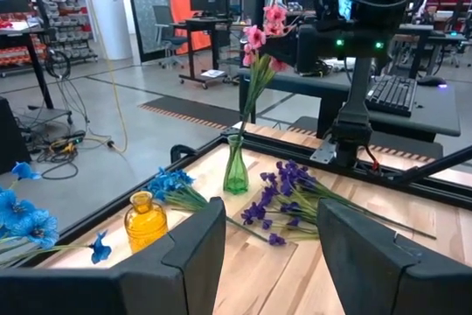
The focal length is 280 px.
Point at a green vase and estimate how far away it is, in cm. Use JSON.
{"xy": [236, 179], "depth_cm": 65.6}
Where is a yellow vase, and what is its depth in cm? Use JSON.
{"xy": [146, 217], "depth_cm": 43.6}
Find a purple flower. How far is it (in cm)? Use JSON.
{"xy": [276, 241], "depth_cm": 52.2}
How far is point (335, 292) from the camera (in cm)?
43.4
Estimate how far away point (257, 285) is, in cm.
44.5
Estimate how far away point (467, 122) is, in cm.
312.3
